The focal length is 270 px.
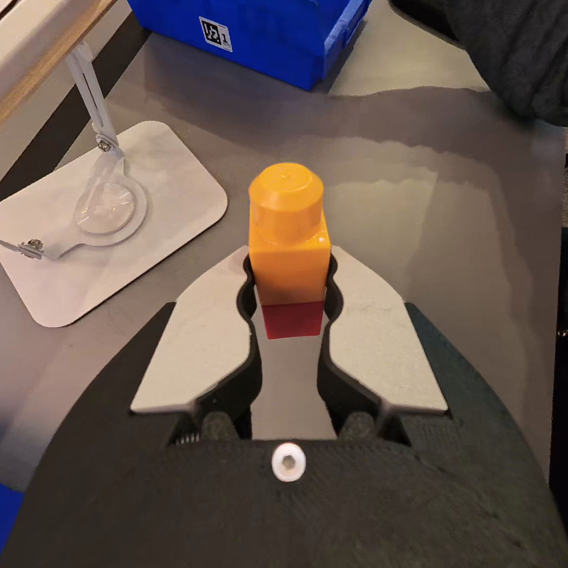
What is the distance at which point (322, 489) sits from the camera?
0.154 feet

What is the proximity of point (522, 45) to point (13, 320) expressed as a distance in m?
0.576

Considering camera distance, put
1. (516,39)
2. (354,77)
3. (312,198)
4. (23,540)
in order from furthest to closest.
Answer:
(354,77), (516,39), (312,198), (23,540)

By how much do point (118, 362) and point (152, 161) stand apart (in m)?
0.314

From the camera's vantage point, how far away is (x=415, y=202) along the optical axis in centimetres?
30.5

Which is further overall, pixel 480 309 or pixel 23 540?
pixel 480 309

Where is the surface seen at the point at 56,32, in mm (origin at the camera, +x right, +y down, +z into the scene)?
(-127, -142, 151)

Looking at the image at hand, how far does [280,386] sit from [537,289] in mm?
285

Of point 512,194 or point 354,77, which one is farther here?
point 354,77

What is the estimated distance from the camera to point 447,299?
278 millimetres

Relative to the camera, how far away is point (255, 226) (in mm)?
107

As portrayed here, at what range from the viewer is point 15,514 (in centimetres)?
21.6

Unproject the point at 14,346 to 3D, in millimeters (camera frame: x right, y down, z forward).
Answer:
(-257, 58, 270)

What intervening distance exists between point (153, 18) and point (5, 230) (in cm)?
32.1

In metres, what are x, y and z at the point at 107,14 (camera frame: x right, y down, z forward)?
(-0.252, -0.388, 0.381)

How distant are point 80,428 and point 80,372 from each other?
25.7 cm

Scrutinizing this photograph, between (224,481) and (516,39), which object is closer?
(224,481)

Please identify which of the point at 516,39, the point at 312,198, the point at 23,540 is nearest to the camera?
the point at 23,540

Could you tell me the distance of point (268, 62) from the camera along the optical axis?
0.328 m

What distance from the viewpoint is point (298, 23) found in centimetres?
26.8

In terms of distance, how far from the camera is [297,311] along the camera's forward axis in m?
0.134

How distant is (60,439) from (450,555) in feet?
0.238

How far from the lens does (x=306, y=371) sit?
10.34 inches
